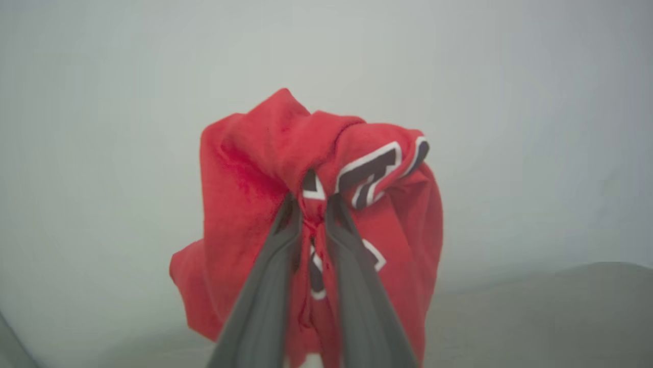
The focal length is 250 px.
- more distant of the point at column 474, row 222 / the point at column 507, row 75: point at column 474, row 222
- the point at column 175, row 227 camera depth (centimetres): 43.1
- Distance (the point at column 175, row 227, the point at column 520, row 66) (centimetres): 70.6
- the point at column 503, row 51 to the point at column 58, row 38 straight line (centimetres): 71.0
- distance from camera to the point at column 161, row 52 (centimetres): 35.1
